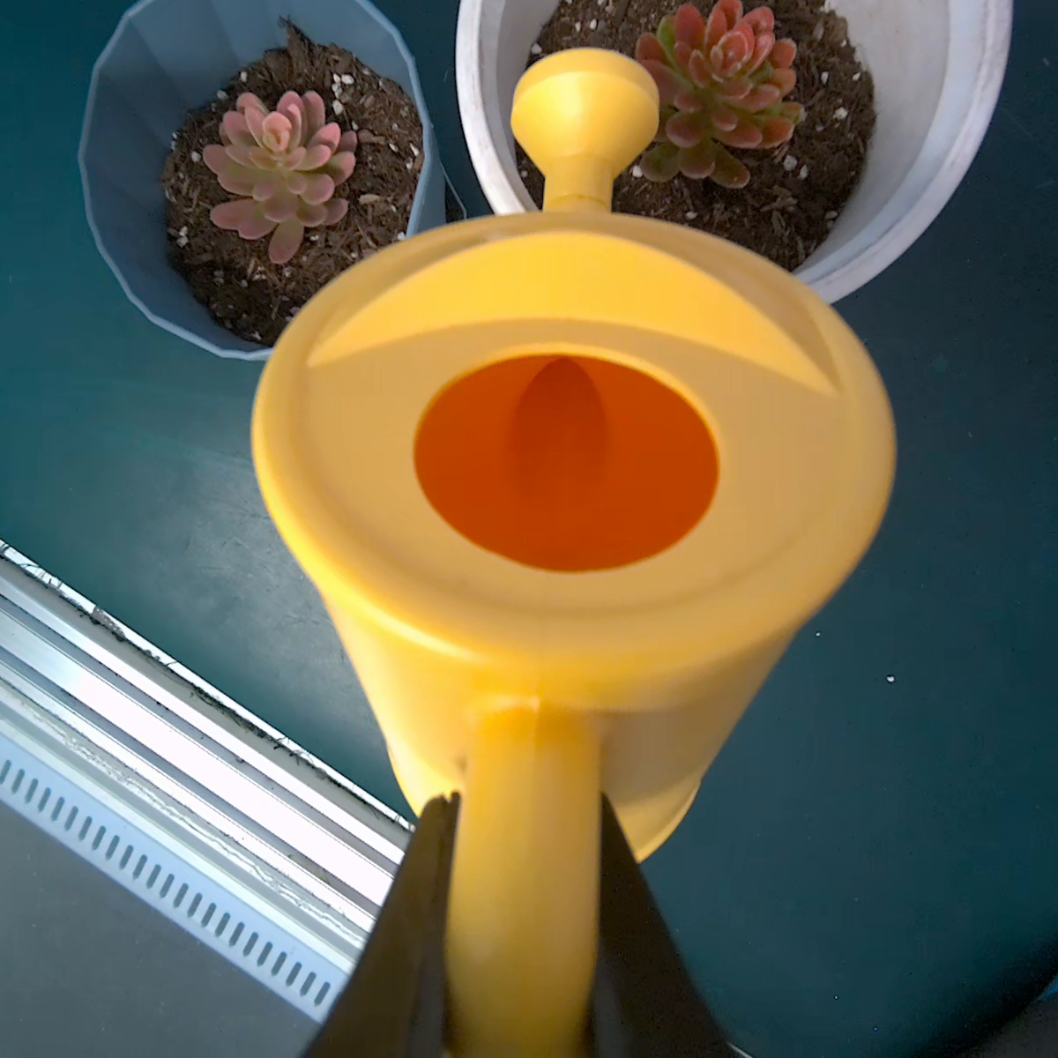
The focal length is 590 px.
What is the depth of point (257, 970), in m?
0.39
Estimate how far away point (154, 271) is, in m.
0.25
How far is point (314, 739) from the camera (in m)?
0.38
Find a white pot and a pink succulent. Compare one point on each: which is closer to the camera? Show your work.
White pot: pixel (930, 46), depth ≈ 20.0 cm
Pink succulent: pixel (284, 160), depth ≈ 24.1 cm
Depths: 20.0 < 24.1
Closer to the camera: white pot
